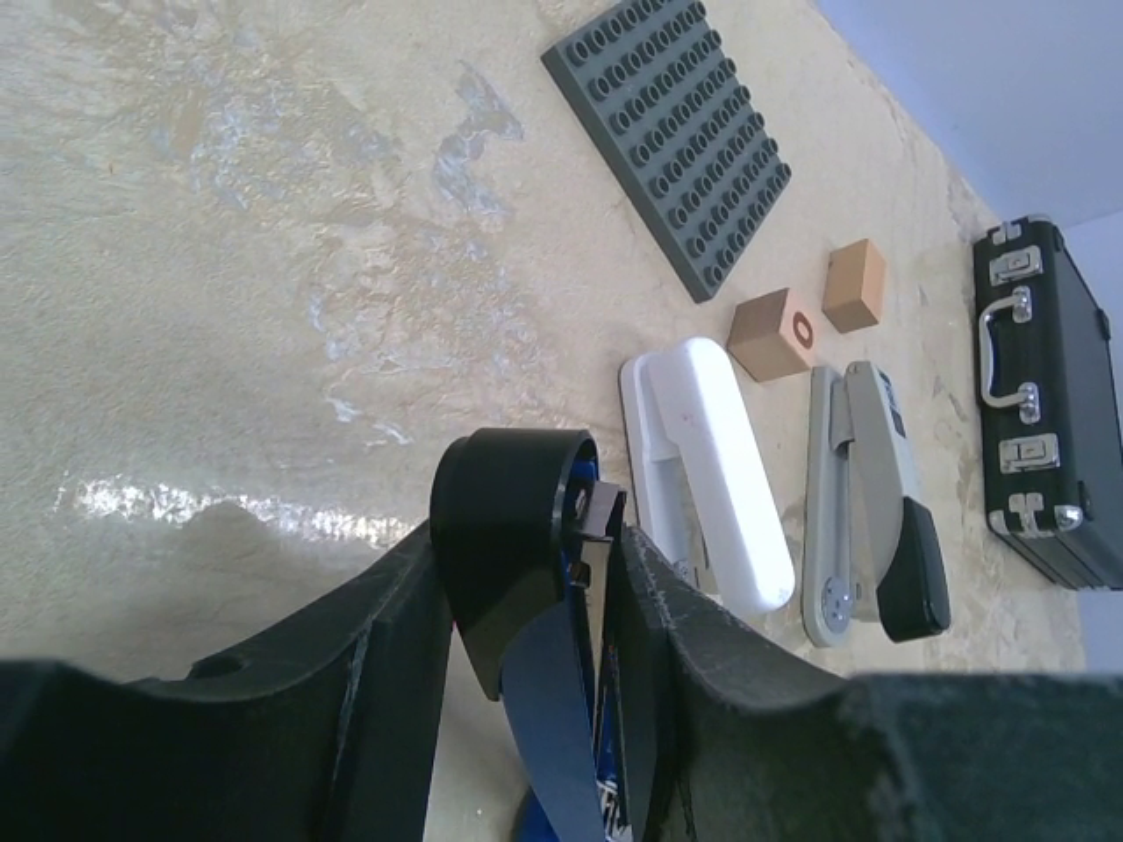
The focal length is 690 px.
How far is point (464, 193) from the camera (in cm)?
24.0
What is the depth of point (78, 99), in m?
0.16
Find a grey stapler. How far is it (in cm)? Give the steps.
Pixel: (855, 413)
Endpoints: (853, 364), (876, 619)
Size in the image = √((876 − 853)² + (619 − 364)²) = 256 px
True size ≈ 13.7 cm
Depth = focal length × true size / size in the image = 690 × 13.7 / 256 = 36.9 cm
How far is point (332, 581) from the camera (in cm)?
18.6
